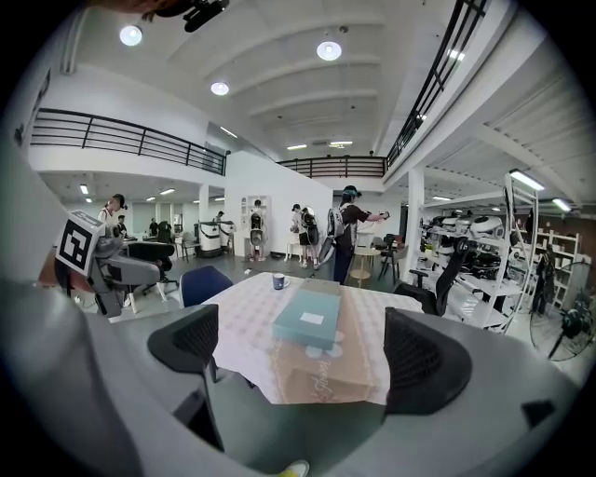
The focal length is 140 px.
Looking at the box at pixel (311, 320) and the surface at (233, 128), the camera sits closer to the box at pixel (311, 320).
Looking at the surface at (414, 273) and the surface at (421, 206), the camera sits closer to the surface at (414, 273).
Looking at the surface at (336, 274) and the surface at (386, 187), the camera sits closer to the surface at (336, 274).
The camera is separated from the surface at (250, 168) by 4.30 metres.
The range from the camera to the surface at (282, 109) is 4.82 metres.
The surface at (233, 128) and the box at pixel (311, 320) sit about 7.15 metres from each other.
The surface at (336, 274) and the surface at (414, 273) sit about 1.10 metres from each other.
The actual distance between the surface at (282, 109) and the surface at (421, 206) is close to 6.49 metres.
